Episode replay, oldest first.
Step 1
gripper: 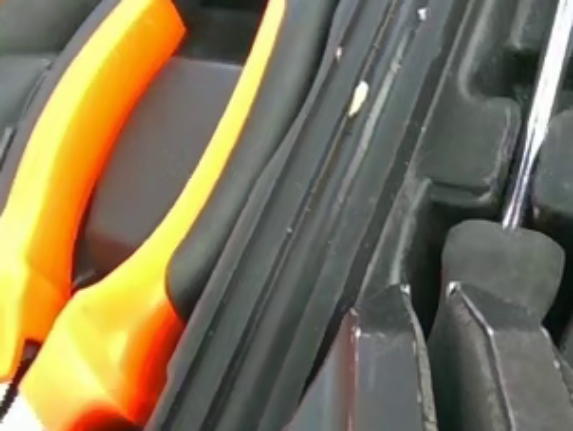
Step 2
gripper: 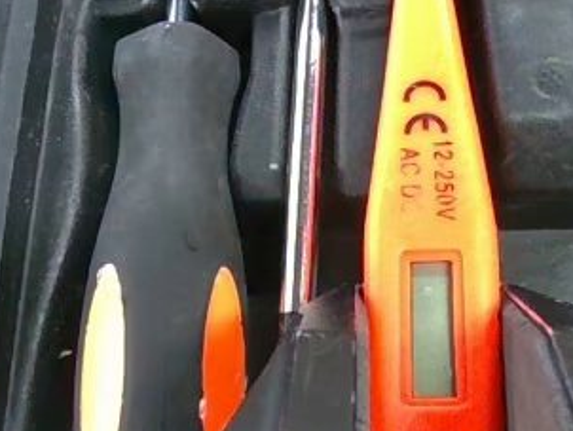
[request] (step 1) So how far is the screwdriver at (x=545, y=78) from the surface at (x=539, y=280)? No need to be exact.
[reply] Approx. 4 cm.
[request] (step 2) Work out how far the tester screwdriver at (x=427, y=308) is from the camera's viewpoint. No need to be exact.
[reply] Approx. 9 cm.
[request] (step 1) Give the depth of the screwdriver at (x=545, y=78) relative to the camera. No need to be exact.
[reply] Approx. 13 cm.
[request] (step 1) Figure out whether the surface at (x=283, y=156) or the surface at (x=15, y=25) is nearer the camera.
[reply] The surface at (x=283, y=156).
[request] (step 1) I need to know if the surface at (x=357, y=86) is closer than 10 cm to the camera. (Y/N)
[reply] N.
